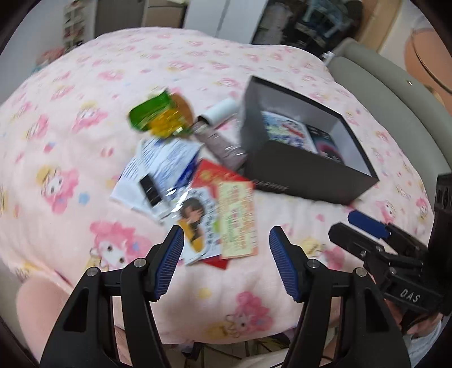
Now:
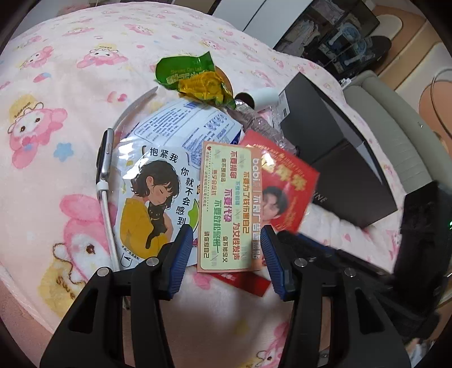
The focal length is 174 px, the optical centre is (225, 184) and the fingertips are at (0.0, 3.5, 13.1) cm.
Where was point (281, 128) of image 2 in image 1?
[240, 133]
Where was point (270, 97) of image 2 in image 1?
[228, 109]
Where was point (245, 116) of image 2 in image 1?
[203, 137]
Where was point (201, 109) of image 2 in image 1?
[165, 144]
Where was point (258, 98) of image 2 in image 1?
[215, 115]
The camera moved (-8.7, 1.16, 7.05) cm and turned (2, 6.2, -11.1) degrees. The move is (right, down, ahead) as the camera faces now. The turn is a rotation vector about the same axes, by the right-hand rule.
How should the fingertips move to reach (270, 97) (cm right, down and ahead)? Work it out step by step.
Same point in image 1: (228, 109)
Lens distortion: too large to triangulate
Depth by eye ≈ 28.4 cm
Right of the camera ≈ 8.4 cm
Down from the camera ≈ -16.1 cm
From the fingertips = (right, down, depth) - fingertips = (8.4, -16.1, 28.4) - (0.0, 3.5, 13.1) = (8.4, -19.6, 15.3) cm
Between the fingers? no
